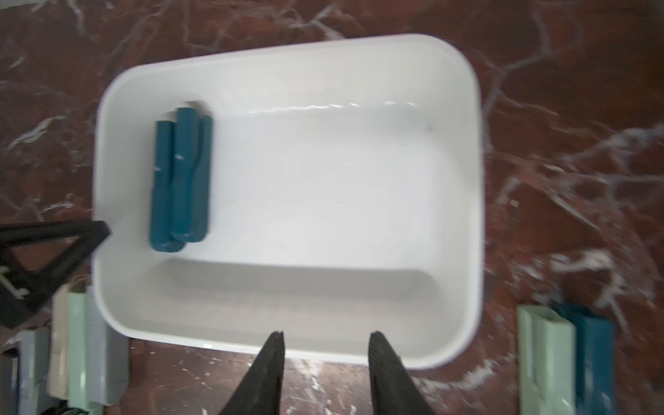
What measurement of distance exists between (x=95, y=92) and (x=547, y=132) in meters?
0.56

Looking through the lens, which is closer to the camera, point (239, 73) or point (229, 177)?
point (239, 73)

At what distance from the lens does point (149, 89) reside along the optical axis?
0.814ft

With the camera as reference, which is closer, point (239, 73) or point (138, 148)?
point (239, 73)

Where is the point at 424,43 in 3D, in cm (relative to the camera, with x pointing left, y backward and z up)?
(-8.0, -18.7, 12.4)

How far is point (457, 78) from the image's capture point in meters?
0.18

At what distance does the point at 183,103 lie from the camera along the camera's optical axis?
278 mm

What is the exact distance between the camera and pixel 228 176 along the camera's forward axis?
287 mm

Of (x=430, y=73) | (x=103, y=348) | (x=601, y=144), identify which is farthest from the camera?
(x=103, y=348)

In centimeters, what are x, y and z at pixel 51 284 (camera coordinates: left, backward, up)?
(23.1, -19.6, -6.0)

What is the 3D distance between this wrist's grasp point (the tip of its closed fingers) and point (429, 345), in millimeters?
136

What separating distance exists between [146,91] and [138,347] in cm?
29.7

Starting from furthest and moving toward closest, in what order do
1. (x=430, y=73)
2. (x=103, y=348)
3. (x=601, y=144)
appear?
1. (x=103, y=348)
2. (x=601, y=144)
3. (x=430, y=73)

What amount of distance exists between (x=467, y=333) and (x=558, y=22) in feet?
0.98

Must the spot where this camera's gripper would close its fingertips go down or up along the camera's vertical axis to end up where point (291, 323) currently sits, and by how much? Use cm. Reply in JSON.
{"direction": "down", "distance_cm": 5.6}

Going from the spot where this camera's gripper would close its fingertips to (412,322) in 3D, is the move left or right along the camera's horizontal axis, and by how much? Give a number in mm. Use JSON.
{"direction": "right", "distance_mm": 84}

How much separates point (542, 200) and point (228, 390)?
40.2 cm

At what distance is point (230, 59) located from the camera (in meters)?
0.21

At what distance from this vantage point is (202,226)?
27.1cm

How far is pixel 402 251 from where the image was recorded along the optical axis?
251 mm

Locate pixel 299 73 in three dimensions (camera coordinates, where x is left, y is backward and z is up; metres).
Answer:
(0.025, -0.226, 0.122)

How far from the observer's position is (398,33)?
0.26 m

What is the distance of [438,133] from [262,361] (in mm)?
246

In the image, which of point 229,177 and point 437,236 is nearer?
point 437,236

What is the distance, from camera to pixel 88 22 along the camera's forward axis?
1.095ft

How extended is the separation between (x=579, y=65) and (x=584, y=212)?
13.6 centimetres

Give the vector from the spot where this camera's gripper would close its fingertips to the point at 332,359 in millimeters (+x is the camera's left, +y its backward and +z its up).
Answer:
(-5, -96, -65)
